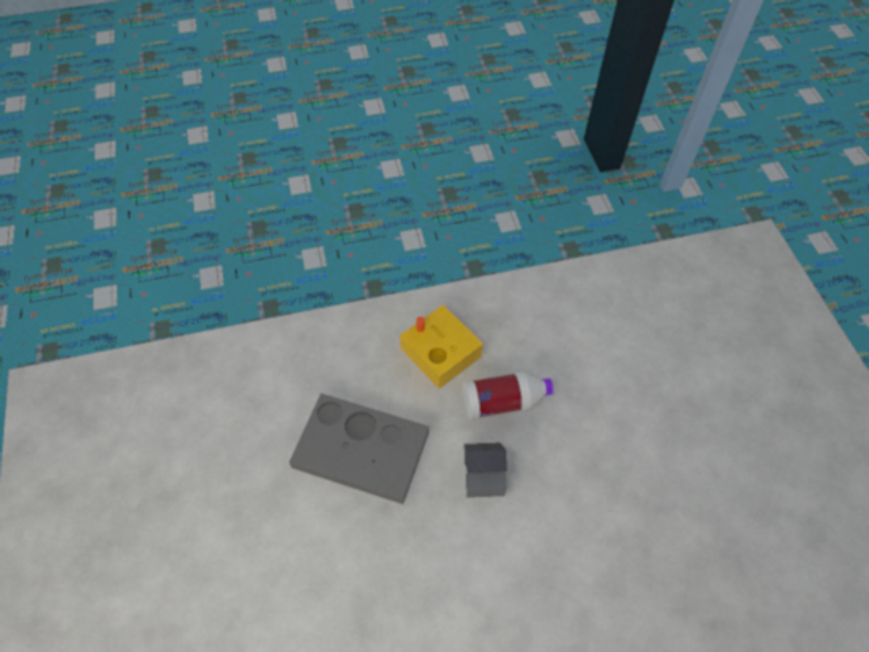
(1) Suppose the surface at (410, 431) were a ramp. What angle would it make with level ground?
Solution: approx. 0°
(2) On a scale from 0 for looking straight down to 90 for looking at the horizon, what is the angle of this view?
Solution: approx. 32°
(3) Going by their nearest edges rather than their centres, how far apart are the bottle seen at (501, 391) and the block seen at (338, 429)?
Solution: approx. 7 centimeters
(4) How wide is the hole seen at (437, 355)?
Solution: approx. 3 centimeters
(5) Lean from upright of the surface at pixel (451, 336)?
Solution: approx. 89°
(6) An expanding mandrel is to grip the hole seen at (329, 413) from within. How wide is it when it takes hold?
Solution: approx. 4 centimeters
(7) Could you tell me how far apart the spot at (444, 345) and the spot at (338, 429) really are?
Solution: approx. 24 centimeters
